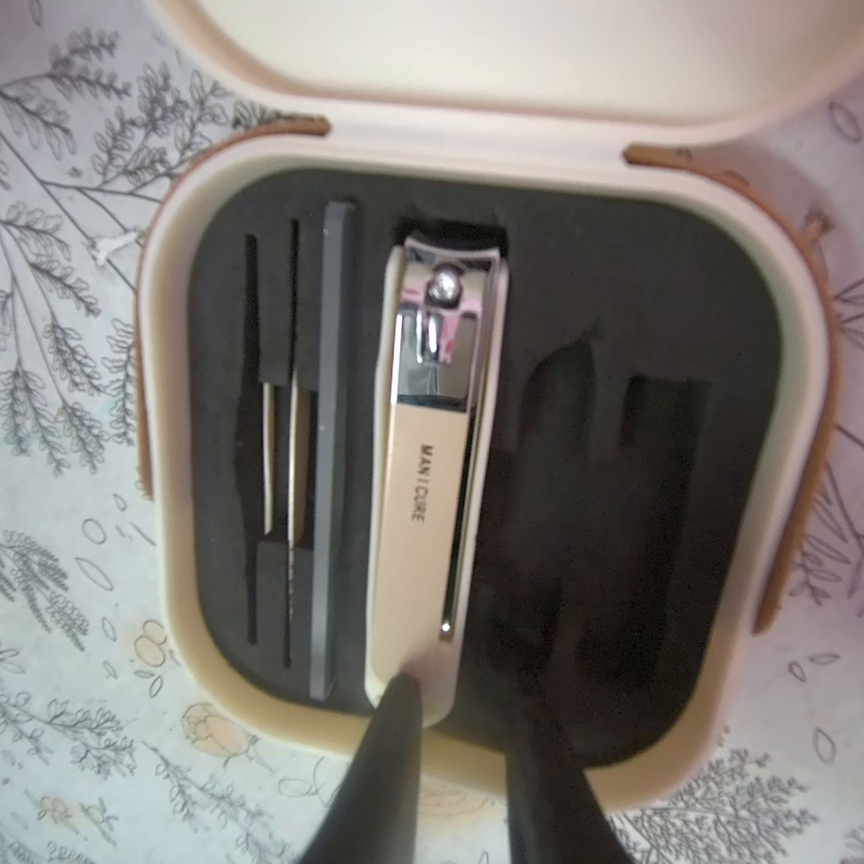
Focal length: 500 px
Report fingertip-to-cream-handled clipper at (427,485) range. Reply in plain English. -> 1.6 inches, roughly.
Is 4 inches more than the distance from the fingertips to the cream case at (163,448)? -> Yes
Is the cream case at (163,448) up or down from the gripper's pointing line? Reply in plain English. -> It's up.
